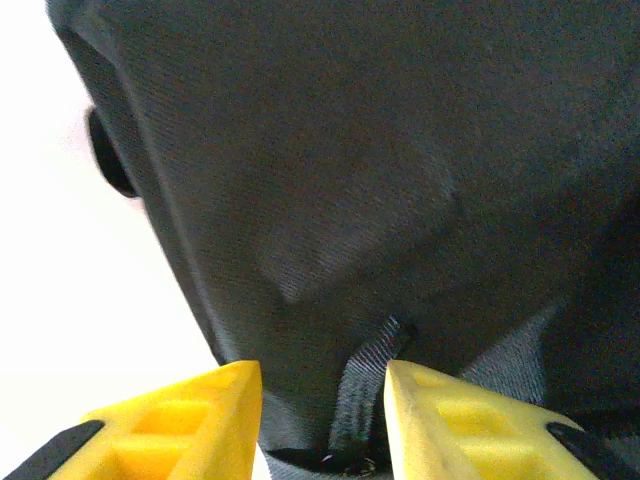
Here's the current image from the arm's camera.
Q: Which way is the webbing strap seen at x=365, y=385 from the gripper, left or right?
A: right
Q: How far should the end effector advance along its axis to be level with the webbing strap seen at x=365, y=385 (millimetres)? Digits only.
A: 6
